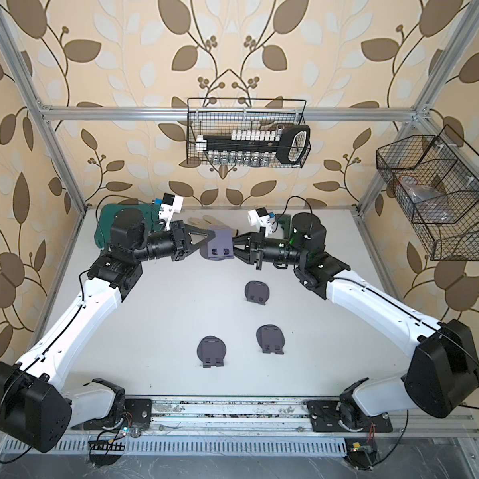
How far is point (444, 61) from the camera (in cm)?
80.4
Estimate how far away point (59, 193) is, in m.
1.11
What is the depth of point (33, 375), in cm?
40.7
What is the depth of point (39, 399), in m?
0.38
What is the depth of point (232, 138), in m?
0.84
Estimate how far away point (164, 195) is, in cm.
66.0
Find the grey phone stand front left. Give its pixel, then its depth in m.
(211, 351), 0.855 m
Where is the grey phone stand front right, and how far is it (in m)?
(270, 337), 0.880 m
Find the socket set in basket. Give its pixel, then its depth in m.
(288, 144), 0.851 m
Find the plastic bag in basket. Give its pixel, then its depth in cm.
(432, 205), 71.3 cm
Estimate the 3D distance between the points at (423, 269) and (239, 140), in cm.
71.4
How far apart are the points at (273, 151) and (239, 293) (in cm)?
46.0
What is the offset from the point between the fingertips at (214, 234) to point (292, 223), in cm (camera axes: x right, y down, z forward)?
16.1, -2.3, -6.1
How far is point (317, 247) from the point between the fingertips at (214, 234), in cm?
22.1
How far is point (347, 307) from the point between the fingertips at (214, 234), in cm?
30.6
